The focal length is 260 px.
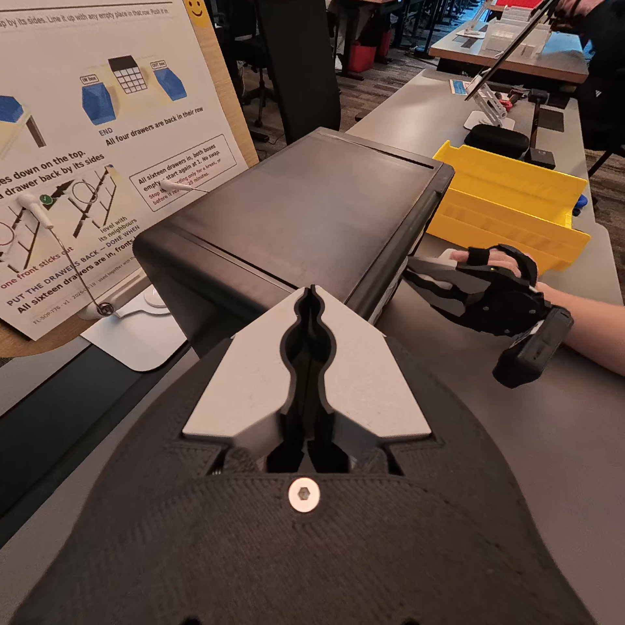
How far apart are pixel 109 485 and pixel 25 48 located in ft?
0.930

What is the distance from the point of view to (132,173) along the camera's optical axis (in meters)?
0.240

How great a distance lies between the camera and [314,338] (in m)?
0.140

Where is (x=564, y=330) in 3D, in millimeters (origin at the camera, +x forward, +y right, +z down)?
(272, 261, 19)

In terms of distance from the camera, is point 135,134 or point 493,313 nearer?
point 135,134

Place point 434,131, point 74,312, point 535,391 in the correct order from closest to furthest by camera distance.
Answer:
point 74,312 → point 535,391 → point 434,131

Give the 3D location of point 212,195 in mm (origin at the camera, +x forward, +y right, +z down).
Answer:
(207, -79, -92)

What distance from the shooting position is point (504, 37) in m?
1.372

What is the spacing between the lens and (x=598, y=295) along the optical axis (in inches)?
18.69

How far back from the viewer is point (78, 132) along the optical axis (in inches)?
8.04

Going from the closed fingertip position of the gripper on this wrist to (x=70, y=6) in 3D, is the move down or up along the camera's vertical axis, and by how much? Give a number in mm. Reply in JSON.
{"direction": "up", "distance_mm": 203}

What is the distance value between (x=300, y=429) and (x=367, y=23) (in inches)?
211.33

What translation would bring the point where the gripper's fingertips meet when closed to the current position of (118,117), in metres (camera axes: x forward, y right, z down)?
(0.070, -0.164, -0.152)

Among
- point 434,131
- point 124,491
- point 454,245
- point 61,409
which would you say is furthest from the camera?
point 434,131

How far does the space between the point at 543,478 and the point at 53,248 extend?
20.78 inches

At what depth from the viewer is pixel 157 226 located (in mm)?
182

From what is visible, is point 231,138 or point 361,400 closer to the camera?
point 361,400

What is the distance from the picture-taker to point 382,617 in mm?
37

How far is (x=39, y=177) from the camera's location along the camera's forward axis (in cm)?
19.2

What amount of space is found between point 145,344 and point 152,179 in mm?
214

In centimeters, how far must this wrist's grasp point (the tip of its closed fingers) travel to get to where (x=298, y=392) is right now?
8.4

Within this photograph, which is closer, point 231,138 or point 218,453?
point 218,453

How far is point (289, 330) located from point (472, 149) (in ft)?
2.249

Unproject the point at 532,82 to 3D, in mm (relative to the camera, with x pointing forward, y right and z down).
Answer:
(1365, 1144, -1198)

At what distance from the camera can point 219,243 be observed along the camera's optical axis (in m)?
0.176

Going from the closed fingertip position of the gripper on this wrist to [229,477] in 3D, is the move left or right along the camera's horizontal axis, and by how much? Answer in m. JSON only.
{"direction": "left", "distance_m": 0.016}

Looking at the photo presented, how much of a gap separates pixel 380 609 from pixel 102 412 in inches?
14.95
